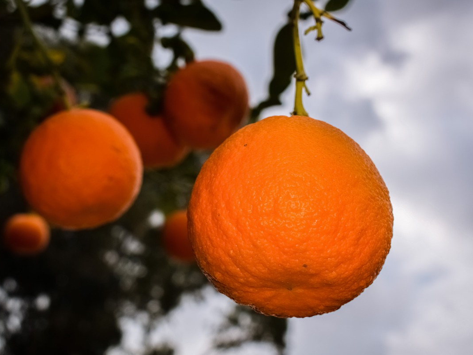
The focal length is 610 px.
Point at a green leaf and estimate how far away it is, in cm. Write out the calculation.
Location: (279, 69)
Edges: (256, 118), (292, 24)
Size in the image = √((292 - 256)² + (118 - 24)²) = 101 px
True size ≈ 5.9 cm
Distance = focal length × true size / size in the image = 610 × 5.9 / 101 = 35.6 cm
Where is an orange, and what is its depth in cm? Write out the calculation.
Location: (290, 217)
Edges: (199, 175), (384, 260)
Size in the image = √((384 - 199)² + (260 - 175)²) = 204 px
True size ≈ 8.4 cm
Distance = focal length × true size / size in the image = 610 × 8.4 / 204 = 25.1 cm
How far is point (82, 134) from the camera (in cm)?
36.1
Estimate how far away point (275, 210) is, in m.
0.247
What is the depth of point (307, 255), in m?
0.249
